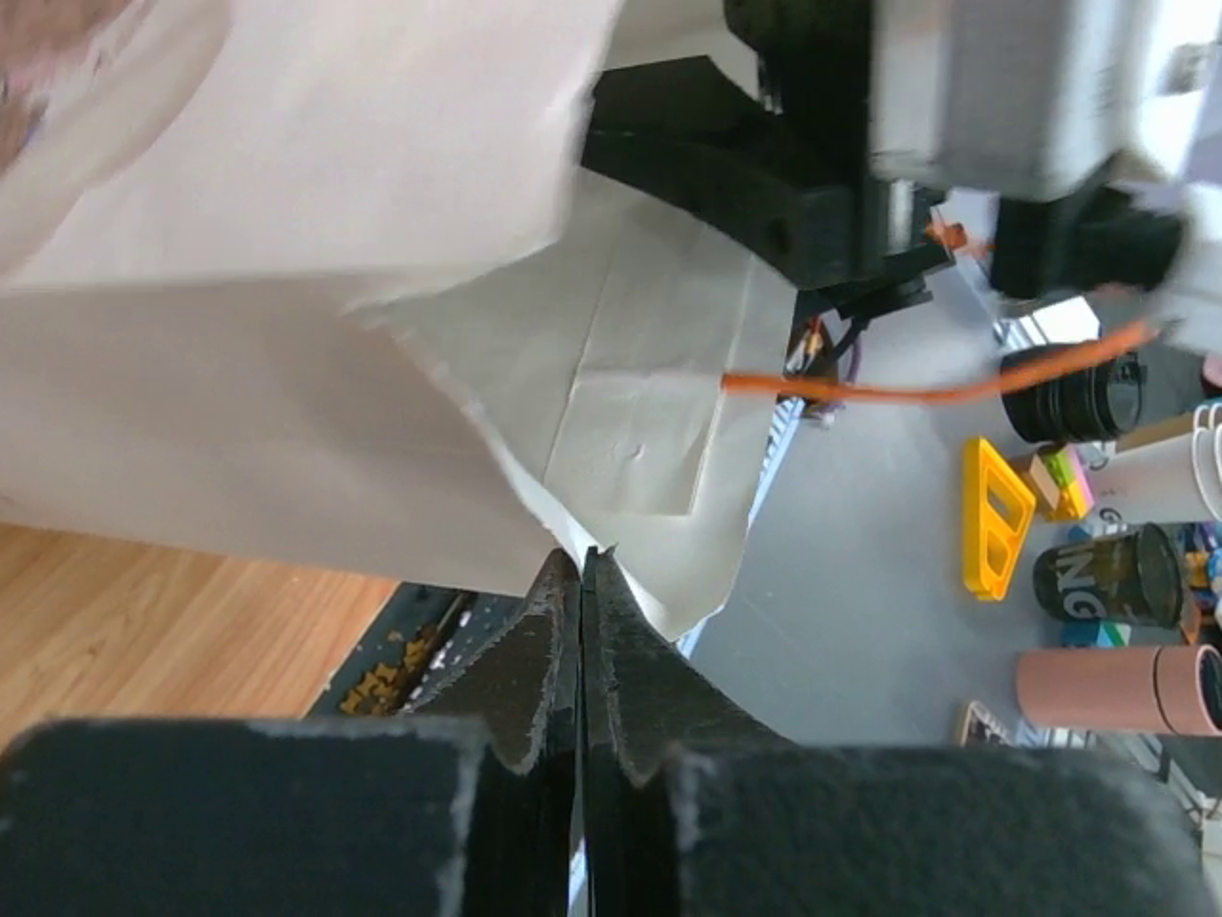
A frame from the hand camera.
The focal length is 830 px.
width of the dark cup at (1106, 577) - 2.8 in
camera depth of the dark cup at (1106, 577) - 27.2 in
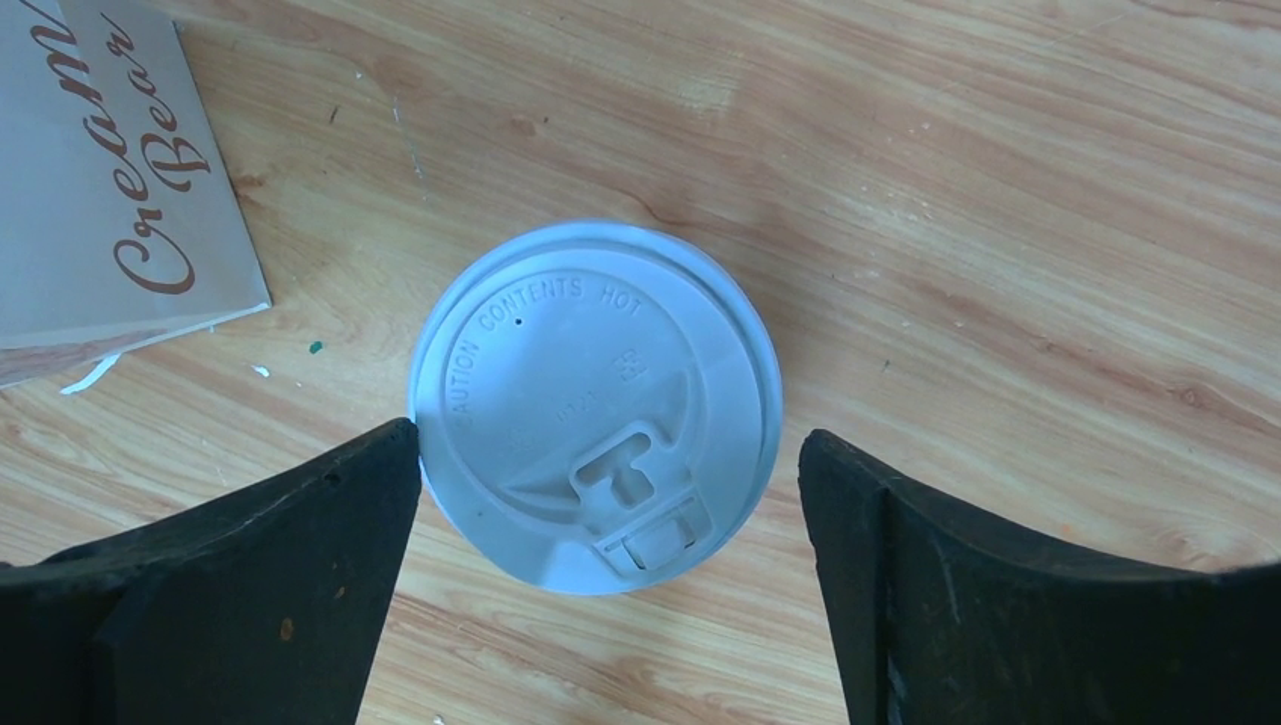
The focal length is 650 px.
width of the white lid - 3.2 in
camera depth of the beige bag - 7.4 in
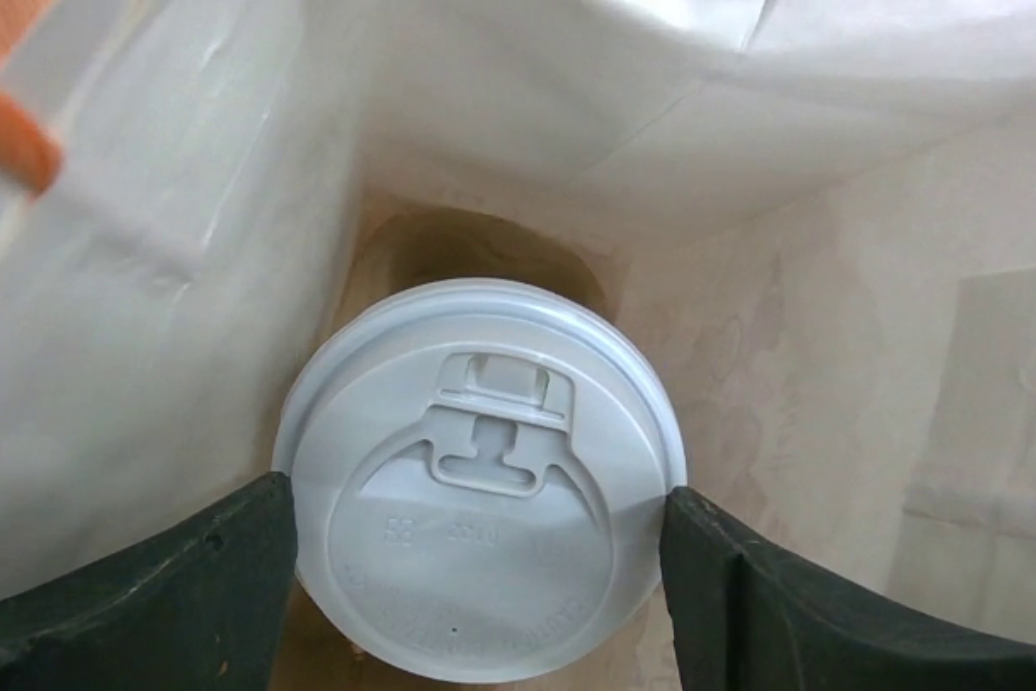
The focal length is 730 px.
camera depth of the white lid - 5.6 in
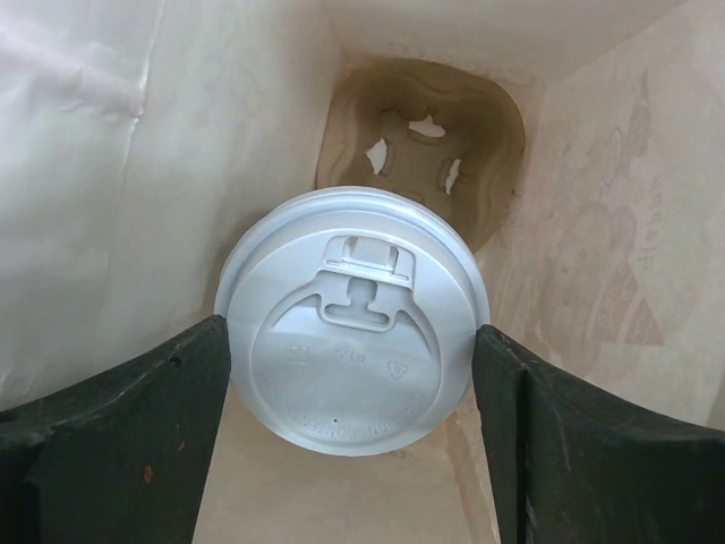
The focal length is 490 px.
camera depth of the white lid - 5.6 in
